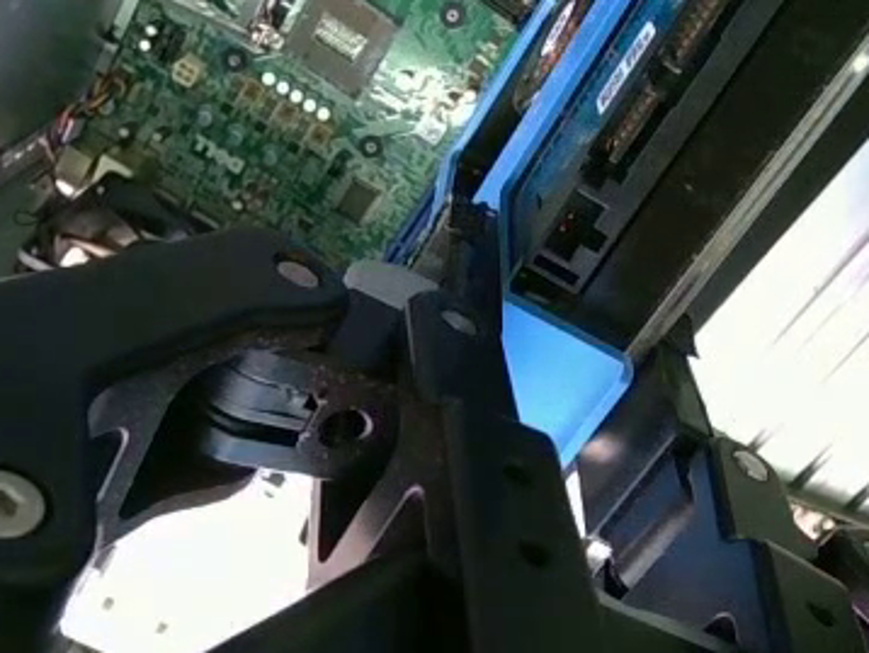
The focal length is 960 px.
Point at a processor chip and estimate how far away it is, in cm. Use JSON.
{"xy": [343, 37], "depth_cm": 44.5}
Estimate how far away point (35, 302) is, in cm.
8.5
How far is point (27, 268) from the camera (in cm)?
36.9
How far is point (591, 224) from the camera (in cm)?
14.9
